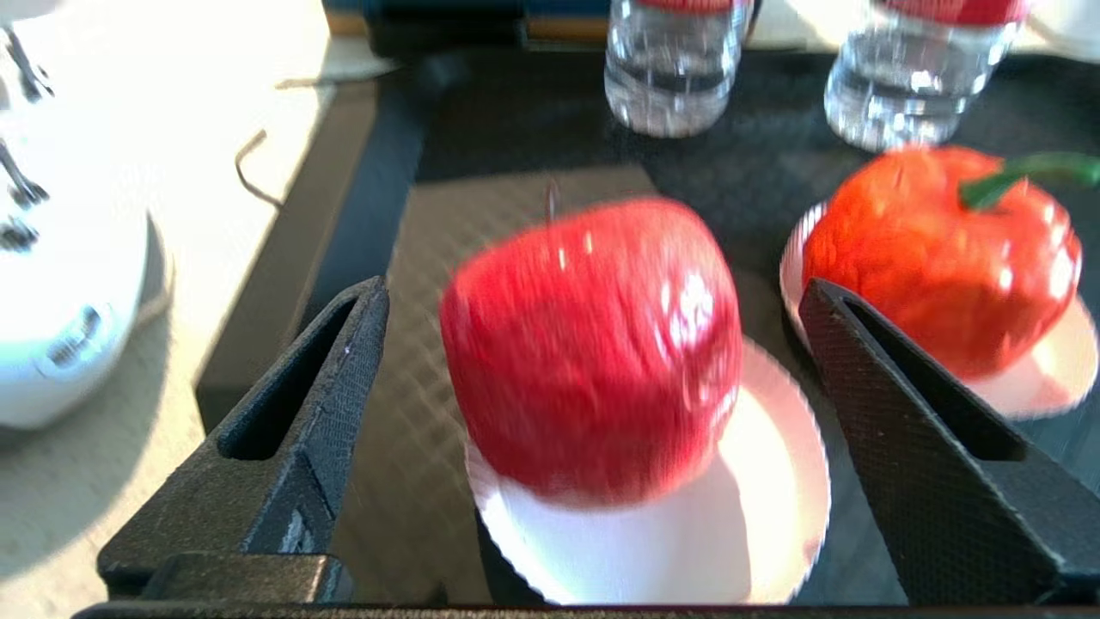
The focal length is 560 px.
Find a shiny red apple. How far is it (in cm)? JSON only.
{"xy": [593, 343], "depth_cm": 11.3}
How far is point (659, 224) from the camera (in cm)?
12.5
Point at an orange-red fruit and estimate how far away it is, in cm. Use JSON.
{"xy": [937, 249], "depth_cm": 15.9}
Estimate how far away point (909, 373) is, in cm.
9.3
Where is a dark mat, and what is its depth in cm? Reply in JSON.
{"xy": [516, 137], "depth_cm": 28.6}
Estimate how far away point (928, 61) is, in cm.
24.6
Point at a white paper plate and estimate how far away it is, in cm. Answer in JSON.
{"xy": [756, 516], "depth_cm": 15.9}
